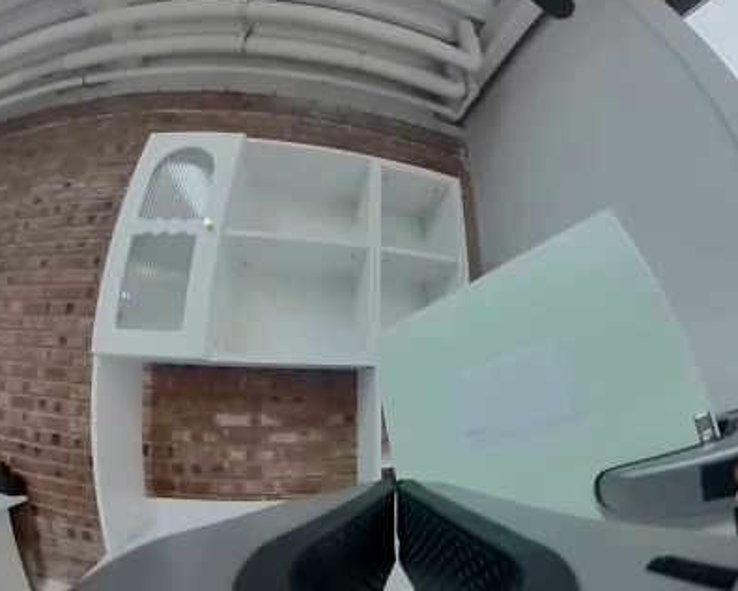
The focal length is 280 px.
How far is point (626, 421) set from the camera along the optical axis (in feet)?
0.381

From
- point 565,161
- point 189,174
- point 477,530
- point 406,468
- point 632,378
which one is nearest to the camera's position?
point 477,530

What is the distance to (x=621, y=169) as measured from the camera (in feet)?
2.134

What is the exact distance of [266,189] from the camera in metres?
1.007

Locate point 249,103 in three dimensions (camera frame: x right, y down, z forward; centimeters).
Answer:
(-58.2, -94.2, 124.6)

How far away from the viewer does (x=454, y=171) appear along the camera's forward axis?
1.427 m

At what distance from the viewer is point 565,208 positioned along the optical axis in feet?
2.814

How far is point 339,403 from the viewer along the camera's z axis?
3.080 feet

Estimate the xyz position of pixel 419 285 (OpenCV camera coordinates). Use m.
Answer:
(0.186, -0.041, 1.045)

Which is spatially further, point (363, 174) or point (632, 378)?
point (363, 174)

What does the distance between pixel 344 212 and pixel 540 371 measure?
1.003 metres

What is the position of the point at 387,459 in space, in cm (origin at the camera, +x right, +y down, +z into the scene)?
(4.4, 43.0, 66.2)

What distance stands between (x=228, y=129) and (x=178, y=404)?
45.56 inches

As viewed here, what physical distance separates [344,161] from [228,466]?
1.061m

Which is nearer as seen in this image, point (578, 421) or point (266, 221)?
point (578, 421)

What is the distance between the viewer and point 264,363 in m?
0.646

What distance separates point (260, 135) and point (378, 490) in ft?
4.758

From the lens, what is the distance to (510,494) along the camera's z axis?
0.486 feet

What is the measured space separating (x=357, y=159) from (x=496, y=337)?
0.841 meters

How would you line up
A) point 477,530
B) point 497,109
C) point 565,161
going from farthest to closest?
point 497,109, point 565,161, point 477,530

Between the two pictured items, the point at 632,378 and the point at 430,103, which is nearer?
the point at 632,378

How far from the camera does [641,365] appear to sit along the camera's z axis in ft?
0.396

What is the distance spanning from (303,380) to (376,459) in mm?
409
